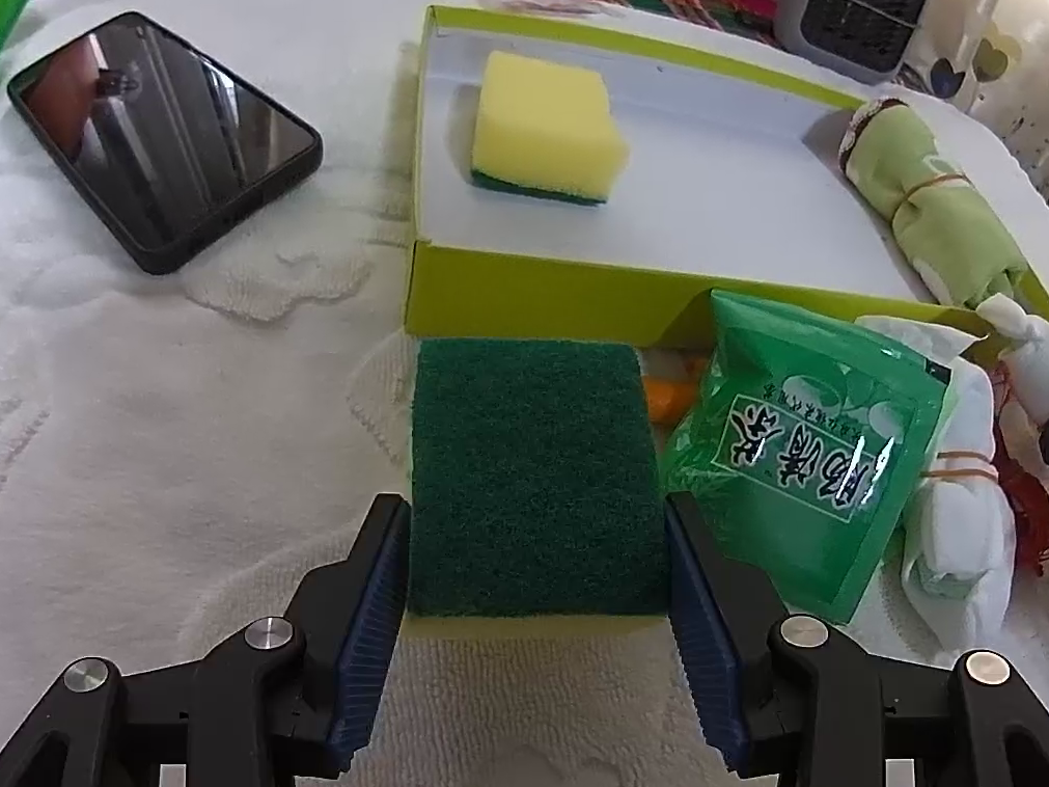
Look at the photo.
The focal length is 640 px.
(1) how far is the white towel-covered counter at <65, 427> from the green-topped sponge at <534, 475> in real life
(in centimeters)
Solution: 12.5cm.
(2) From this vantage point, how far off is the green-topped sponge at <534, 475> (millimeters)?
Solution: 112mm.
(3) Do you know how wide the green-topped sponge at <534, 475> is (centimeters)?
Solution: 4.4cm.
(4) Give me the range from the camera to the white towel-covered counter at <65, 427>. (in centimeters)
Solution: 13.4cm.
